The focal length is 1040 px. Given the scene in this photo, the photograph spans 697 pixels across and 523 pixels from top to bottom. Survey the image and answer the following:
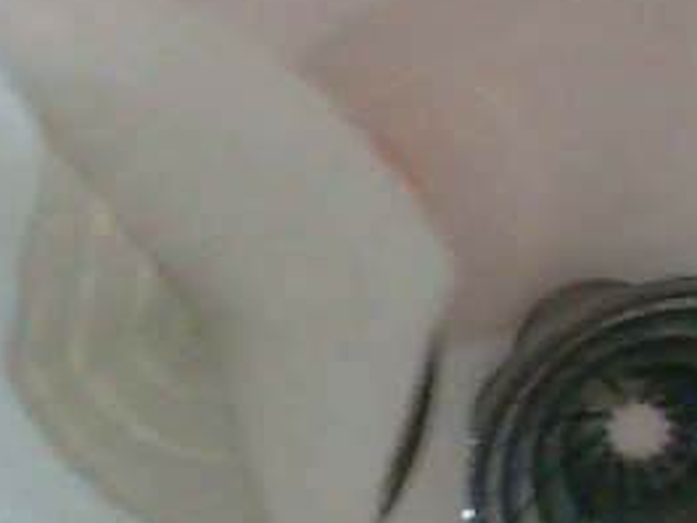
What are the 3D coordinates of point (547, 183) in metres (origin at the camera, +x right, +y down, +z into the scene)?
(0.059, -0.024, 0.330)

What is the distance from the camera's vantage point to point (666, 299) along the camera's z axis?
25.5 centimetres

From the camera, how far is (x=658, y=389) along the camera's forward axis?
323 mm

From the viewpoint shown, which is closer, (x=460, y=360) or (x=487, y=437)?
(x=487, y=437)

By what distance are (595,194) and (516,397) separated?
0.317 ft

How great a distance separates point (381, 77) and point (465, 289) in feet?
0.232

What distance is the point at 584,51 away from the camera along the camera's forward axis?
327 mm

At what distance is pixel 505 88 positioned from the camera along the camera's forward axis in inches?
12.96

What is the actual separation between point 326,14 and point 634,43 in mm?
92

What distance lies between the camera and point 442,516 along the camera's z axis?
1.115 ft

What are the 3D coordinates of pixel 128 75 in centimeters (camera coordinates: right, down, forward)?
(-3.4, -2.9, 15.7)

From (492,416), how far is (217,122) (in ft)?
0.397

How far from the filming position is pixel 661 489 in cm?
32.8

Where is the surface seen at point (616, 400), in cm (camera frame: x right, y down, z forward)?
(7.7, 4.1, 32.7)

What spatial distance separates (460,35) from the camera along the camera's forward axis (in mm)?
329

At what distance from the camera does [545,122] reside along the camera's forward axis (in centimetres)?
32.9

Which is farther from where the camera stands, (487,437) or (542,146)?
(542,146)

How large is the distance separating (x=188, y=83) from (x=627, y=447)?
0.224 meters

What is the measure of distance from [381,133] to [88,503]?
0.633 feet

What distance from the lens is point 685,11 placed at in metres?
0.324
